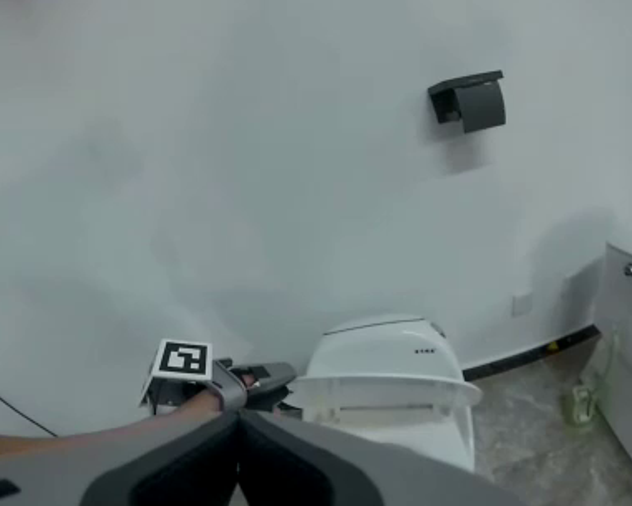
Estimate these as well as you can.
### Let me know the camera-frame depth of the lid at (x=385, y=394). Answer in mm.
608 mm

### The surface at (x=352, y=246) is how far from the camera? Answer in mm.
805 mm

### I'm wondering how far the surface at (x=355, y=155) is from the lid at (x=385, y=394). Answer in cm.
63.8 cm

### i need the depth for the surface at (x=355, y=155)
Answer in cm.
71.1 cm

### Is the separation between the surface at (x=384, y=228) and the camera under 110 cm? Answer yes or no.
yes

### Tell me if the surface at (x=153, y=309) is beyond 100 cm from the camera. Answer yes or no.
no

